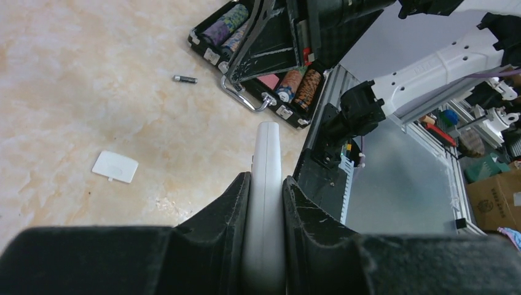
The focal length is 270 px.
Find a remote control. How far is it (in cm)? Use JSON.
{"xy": [268, 153], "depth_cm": 15.7}
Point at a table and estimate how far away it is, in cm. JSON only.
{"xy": [74, 92], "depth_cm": 37.3}
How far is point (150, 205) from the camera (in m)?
0.357
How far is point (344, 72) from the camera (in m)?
0.823
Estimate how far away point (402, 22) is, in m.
0.686
